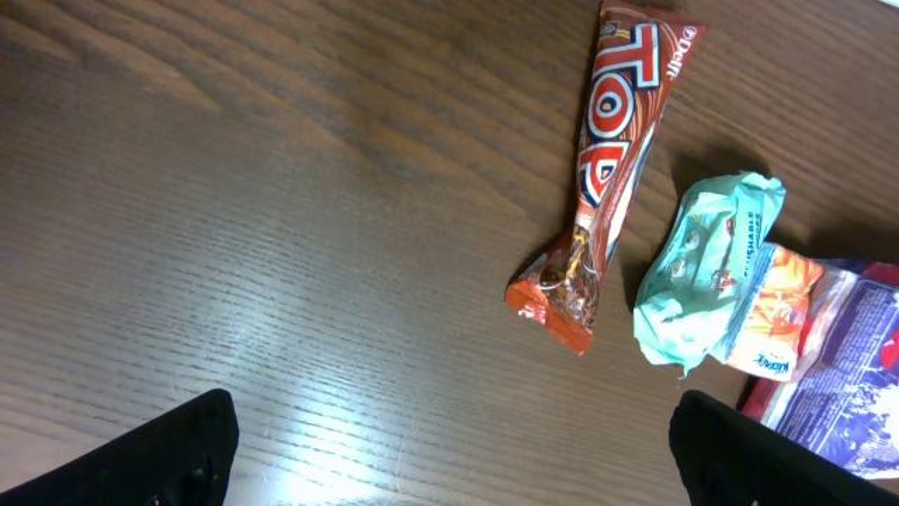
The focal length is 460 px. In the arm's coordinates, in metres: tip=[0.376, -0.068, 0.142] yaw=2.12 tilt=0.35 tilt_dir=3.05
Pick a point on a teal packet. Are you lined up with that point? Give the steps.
Teal packet: pixel (694, 283)
Going straight down, the gripper lands at: (389, 267)
Gap right in the image ≈ 0.162 m
Gap up in the image ≈ -0.006 m
Image right, in the arm's axes = (cos(yaw), sin(yaw)) = (cos(2.12), sin(2.12)) = (-0.522, 0.853)
Image up, in the arm's axes = (-sin(yaw), cos(yaw)) = (-0.853, -0.522)
Move = gap right · image right + gap up · image up = 0.162 · (-0.522, 0.853) + (-0.006) · (-0.853, -0.522) = (-0.079, 0.141) m
Target = tip + move = (0.376, -0.068) + (-0.079, 0.141) = (0.297, 0.073) m
Length of the move = √((-0.079)² + 0.141²) = 0.162 m
Lined up (within 0.02 m)? 0.162 ≥ 0.02, so no
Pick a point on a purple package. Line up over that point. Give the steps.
Purple package: pixel (832, 408)
Going straight down, the gripper lands at: (389, 267)
Gap right in the image ≈ 0.257 m
Gap up in the image ≈ -0.084 m
Image right, in the arm's axes = (cos(yaw), sin(yaw)) = (cos(2.12), sin(2.12)) = (-0.522, 0.853)
Image up, in the arm's axes = (-sin(yaw), cos(yaw)) = (-0.853, -0.522)
Move = gap right · image right + gap up · image up = 0.257 · (-0.522, 0.853) + (-0.084) · (-0.853, -0.522) = (-0.063, 0.263) m
Target = tip + move = (0.376, -0.068) + (-0.063, 0.263) = (0.313, 0.195) m
Length of the move = √((-0.063)² + 0.263²) = 0.270 m
Lined up already (within 0.02 m)? 0.270 ≥ 0.02, so no
